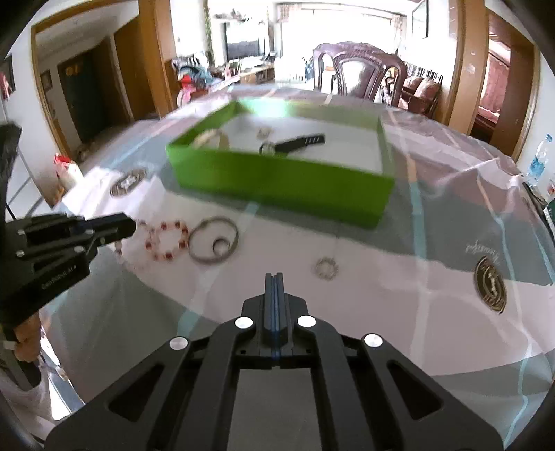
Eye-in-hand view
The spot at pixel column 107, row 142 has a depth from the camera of 258.6 cm.
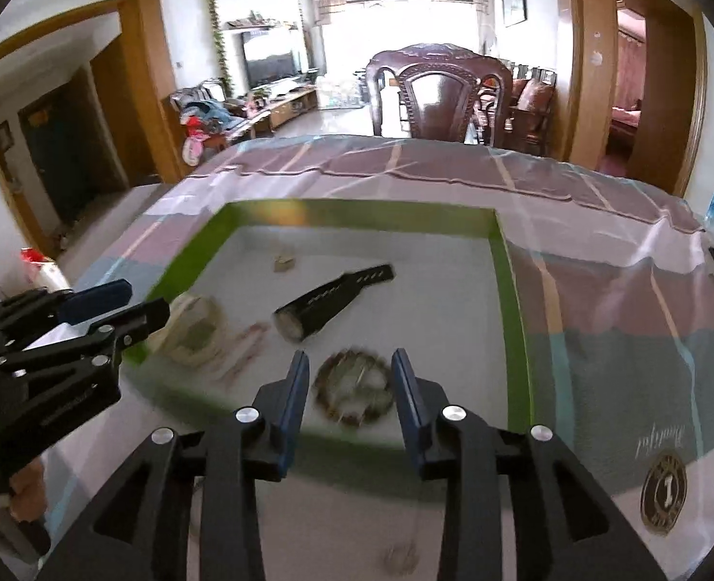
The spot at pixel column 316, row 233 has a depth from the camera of 29.8 cm.
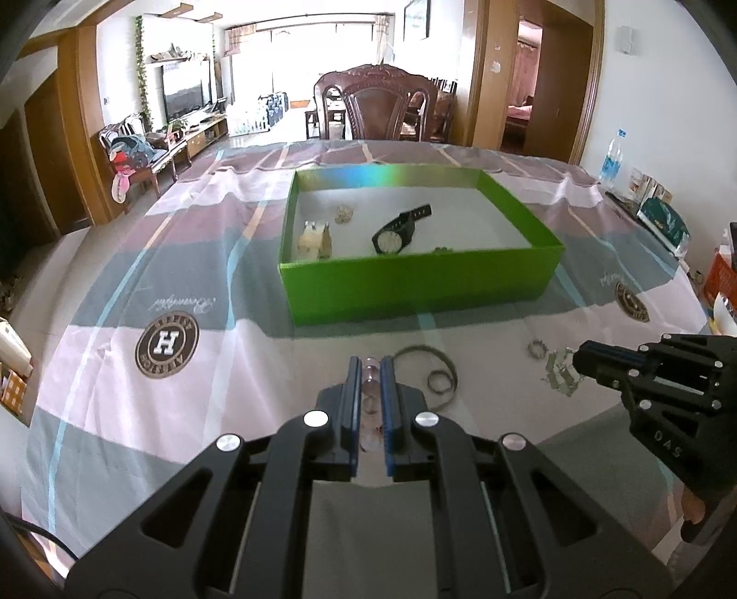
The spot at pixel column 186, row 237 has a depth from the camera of 35.9 cm.
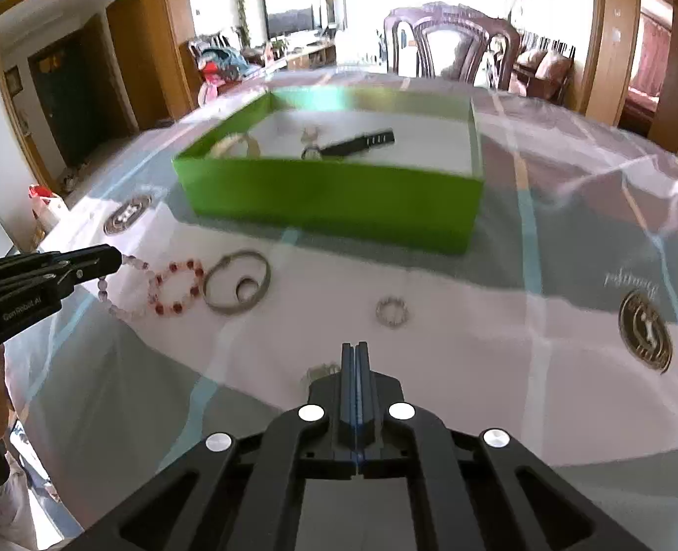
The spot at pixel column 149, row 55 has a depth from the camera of 222.5 cm.
